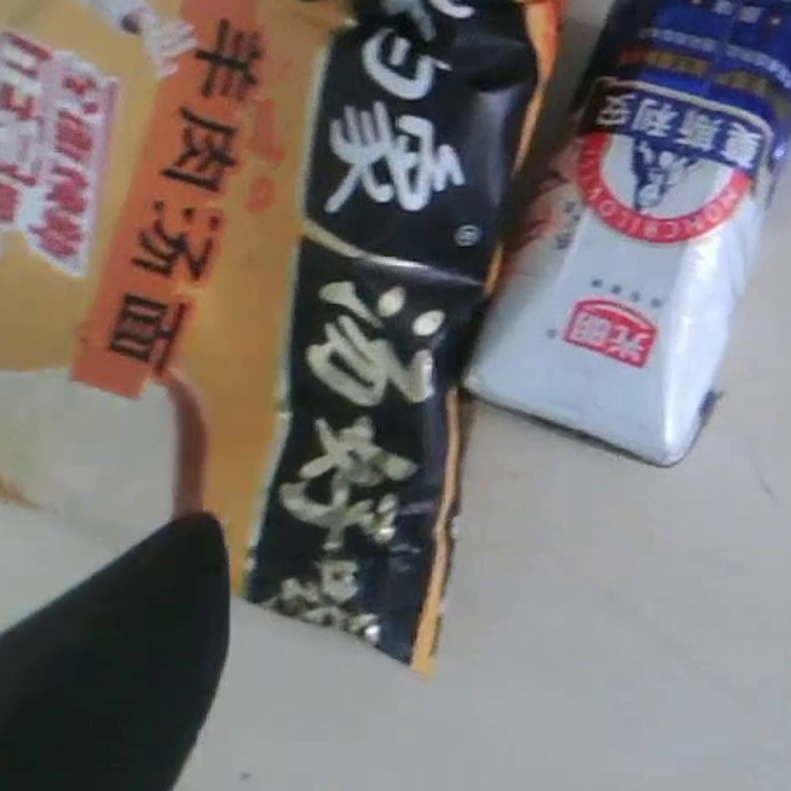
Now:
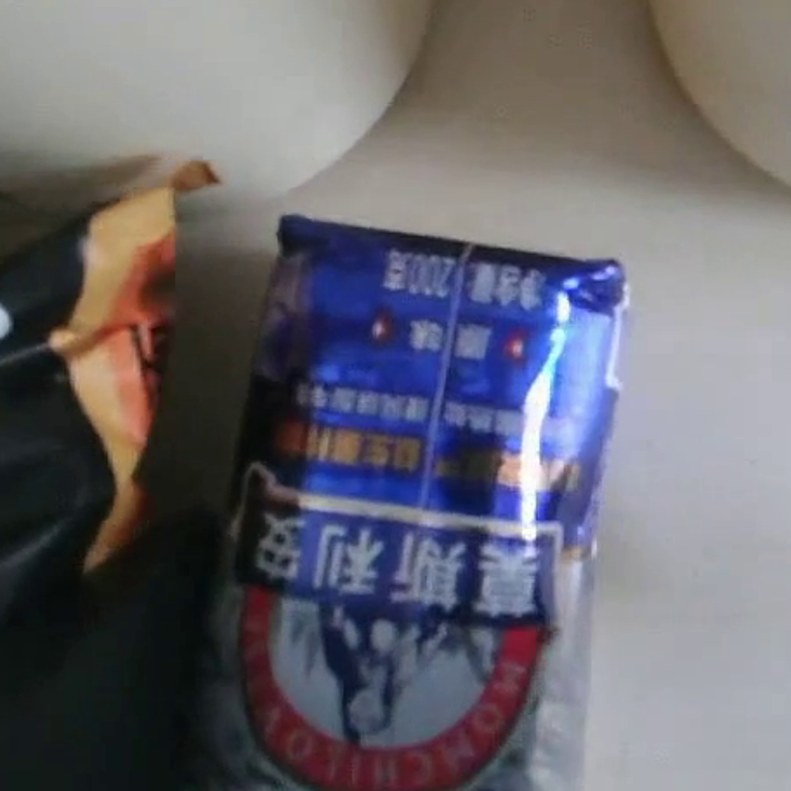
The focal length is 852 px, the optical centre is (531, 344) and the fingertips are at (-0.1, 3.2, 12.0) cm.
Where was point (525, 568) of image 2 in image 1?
[752, 142]
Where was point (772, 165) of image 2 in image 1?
out of view
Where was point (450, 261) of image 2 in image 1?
out of view
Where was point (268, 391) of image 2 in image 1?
[615, 40]
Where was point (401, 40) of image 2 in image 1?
out of view
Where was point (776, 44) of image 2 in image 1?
out of view
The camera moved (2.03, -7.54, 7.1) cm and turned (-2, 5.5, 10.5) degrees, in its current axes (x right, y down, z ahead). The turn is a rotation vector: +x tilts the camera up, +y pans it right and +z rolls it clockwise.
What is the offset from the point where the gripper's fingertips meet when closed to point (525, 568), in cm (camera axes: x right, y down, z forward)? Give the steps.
Match in image 1: (752, 142)
Lens distortion: small
With the camera's turn undone = (752, 142) rotated by (2, -5.5, -10.5) degrees = (626, 85)
Shift in y = 85 − 568 = -483 px
Pixels from centre = 85 − 344 = -259 px
Depth = (focal length × move down − pixels from centre × move ahead) / shift = (852 × (-7.54) − (-259) × 7.1) / (-483) = (-6424.08 − (-1838.9)) / (-483) = -4585.18 / (-483) = 9.5 cm
Right of the camera = (x − centre x) × depth / focal length = (525 − 531) × 9.5 / 852 = -0.1 cm
Down from the camera = (y − centre y) × depth / focal length = (568 − 344) × 9.5 / 852 = 2.5 cm
Offset = (right, down, depth) − fingertips = (-0.1, 2.5, 9.5) − (-0.1, 3.2, 12.0) = (0.0, -0.7, -2.5) cm
Between the fingers? maybe
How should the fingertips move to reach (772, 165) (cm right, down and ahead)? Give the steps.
Match in image 1: out of view, so can't triangulate
Depth ≈ 13.8 cm
Right of the camera = (x − centre x) × depth / focal length = (772 − 531) × 13.8 / 852 = 3.9 cm
Down from the camera = (y − centre y) × depth / focal length = (165 − 344) × 13.8 / 852 = -2.9 cm
Offset = (right, down, depth) − fingertips = (3.9, -2.9, 13.8) − (-0.1, 3.2, 12.0) = (4.0, -6.1, 1.8) cm
Between the fingers? no
